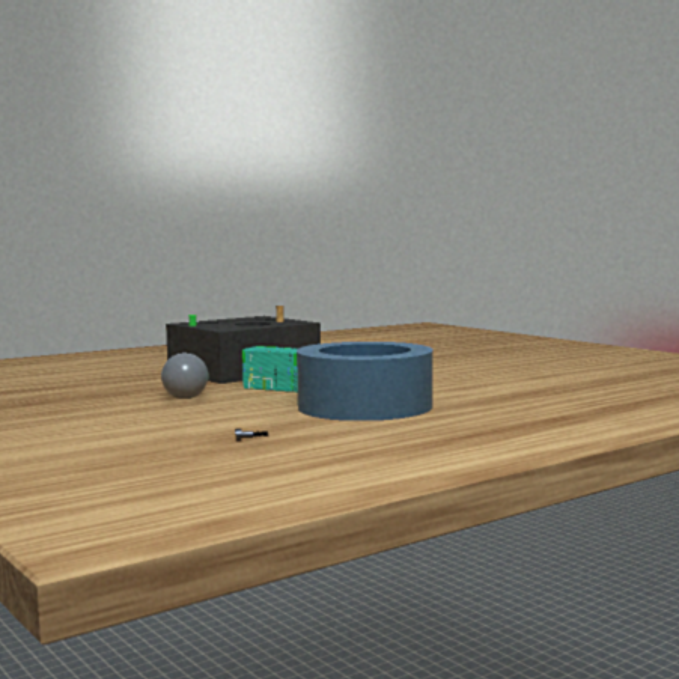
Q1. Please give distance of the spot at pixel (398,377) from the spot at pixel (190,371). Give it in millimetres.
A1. 191mm

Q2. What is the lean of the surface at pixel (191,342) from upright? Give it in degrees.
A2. 0 deg

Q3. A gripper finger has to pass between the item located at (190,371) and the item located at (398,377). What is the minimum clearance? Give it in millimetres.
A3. 87mm

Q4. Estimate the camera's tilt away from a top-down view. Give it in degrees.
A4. 83 deg

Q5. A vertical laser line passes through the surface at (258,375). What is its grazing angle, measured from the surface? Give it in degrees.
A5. 0 deg

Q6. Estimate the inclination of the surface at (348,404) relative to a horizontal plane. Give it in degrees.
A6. 90 deg

